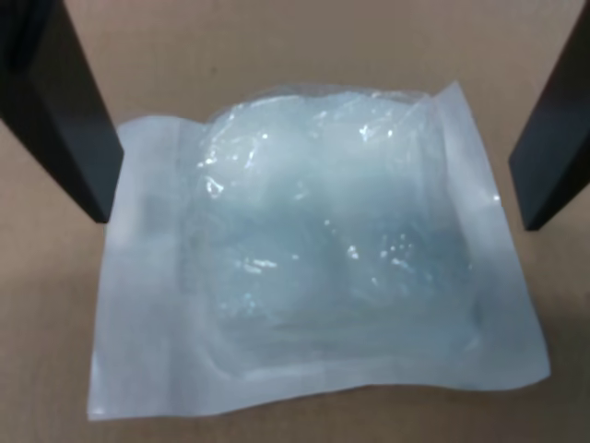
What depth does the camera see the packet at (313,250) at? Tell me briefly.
Estimated at 0.103 m.
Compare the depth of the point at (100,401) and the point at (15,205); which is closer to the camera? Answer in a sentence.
The closer one is the point at (100,401).
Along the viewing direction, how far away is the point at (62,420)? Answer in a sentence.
It's roughly 0.112 m from the lens.
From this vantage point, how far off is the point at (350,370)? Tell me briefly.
Maybe 0.112 m.
